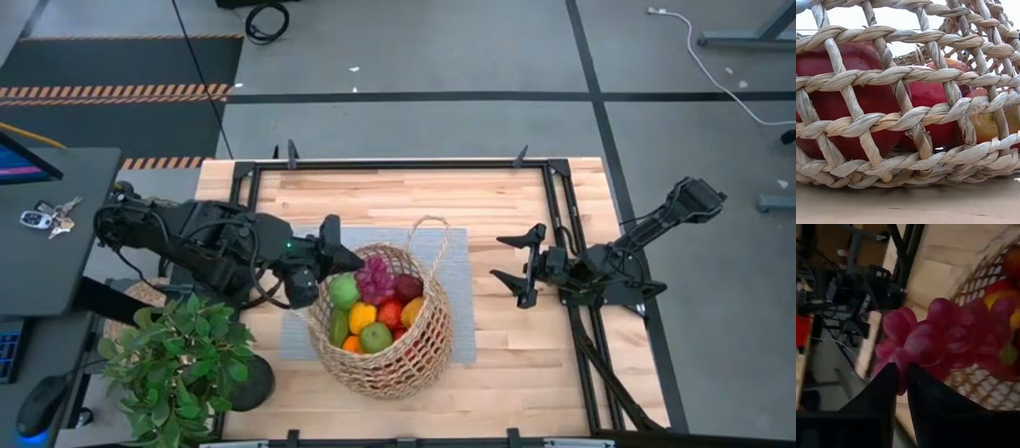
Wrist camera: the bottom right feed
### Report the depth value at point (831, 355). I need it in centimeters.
roughly 386.7 cm

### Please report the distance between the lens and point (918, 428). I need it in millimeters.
roughly 83 mm

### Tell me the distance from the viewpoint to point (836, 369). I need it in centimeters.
roughly 363.7 cm

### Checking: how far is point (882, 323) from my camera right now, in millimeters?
roughly 827 mm

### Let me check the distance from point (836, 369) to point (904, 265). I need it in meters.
roughly 3.347 m

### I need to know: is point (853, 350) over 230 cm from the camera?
yes

